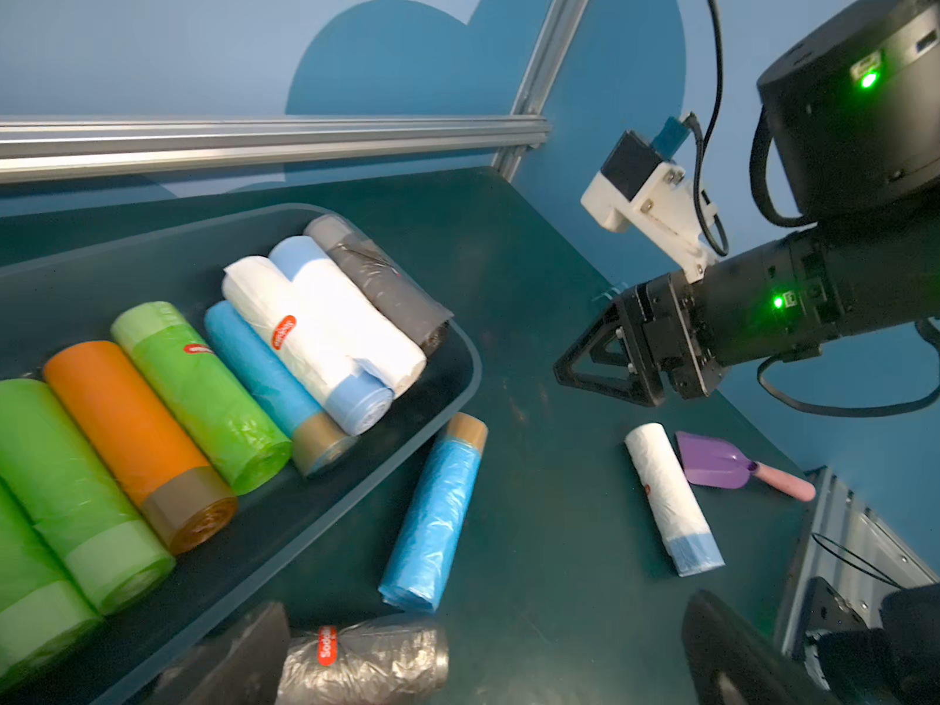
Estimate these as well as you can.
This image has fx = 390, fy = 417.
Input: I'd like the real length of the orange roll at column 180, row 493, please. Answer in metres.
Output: 0.148
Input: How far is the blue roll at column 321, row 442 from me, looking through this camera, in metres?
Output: 0.283
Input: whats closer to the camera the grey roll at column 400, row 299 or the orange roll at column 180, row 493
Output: orange roll
